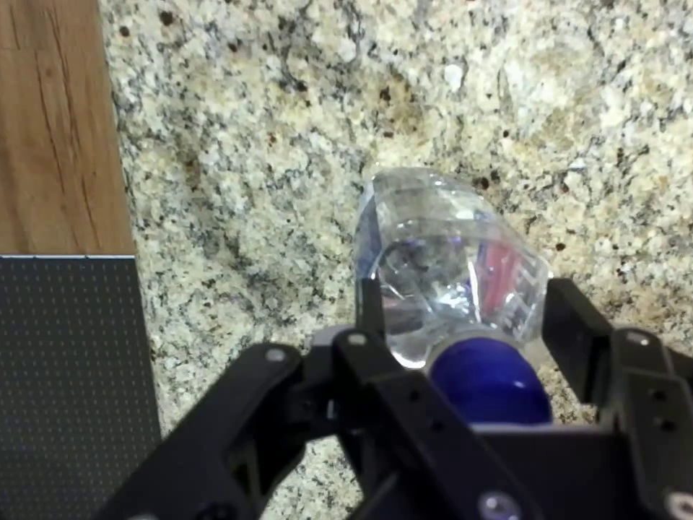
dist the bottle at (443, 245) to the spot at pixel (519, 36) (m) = 0.153
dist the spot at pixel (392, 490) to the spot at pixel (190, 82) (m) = 0.245
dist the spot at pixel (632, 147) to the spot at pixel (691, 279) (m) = 0.092
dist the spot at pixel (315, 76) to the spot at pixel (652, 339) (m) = 0.207
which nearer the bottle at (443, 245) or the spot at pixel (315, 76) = bottle at (443, 245)
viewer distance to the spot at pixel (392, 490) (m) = 0.083
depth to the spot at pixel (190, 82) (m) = 0.274
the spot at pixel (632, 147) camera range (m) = 0.281
